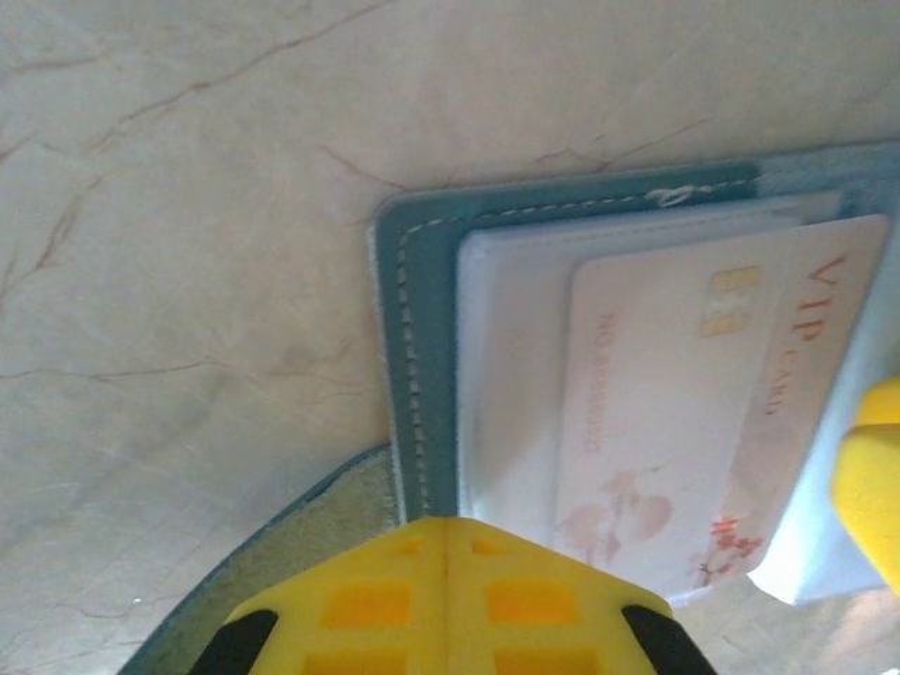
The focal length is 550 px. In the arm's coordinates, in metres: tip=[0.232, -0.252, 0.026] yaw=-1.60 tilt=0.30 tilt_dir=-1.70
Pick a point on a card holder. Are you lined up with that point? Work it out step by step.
Card holder: at (421, 364)
Going straight down, the gripper lands at: (429, 504)
Gap right in the picture ≈ -0.003 m
Gap up in the picture ≈ 0.033 m
Picture right, in the arm's axes = (cos(yaw), sin(yaw)) = (cos(-1.60), sin(-1.60)) = (-0.029, -1.000)
Picture up, in the arm's axes = (-sin(yaw), cos(yaw)) = (1.000, -0.029)
Move = gap right * picture right + gap up * picture up = -0.003 * (-0.029, -1.000) + 0.033 * (1.000, -0.029) = (0.033, 0.002) m
New position = tip + move = (0.232, -0.252) + (0.033, 0.002) = (0.265, -0.250) m
Length of the move = sqrt(0.033^2 + 0.002^2) = 0.033 m
Lined up (within 0.02 m)? 0.033 >= 0.02, so no
